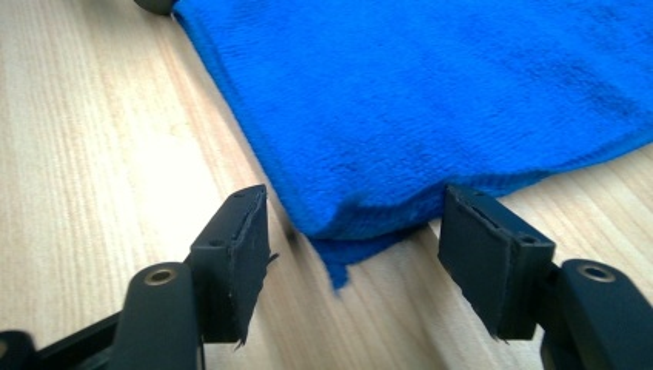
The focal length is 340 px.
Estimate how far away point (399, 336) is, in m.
0.097
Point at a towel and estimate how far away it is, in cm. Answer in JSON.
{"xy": [345, 232], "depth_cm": 9.2}
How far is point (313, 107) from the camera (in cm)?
11.6
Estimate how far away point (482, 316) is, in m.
0.073
